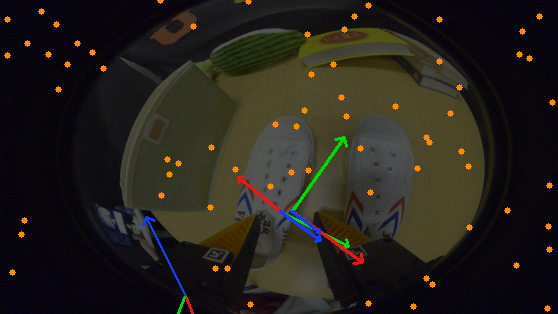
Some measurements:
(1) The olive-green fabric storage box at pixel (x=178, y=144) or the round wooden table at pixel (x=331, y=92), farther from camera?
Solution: the round wooden table
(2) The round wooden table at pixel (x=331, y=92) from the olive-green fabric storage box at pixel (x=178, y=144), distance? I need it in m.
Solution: 0.288 metres
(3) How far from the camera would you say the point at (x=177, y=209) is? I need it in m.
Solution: 0.176 metres
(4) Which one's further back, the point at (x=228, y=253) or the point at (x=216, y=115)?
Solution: the point at (x=216, y=115)
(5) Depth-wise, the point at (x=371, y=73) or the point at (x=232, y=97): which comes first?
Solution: the point at (x=371, y=73)
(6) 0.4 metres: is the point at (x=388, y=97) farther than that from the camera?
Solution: no
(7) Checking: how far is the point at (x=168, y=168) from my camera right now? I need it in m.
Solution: 0.163 metres
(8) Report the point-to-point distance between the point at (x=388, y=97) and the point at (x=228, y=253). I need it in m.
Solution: 0.338 metres
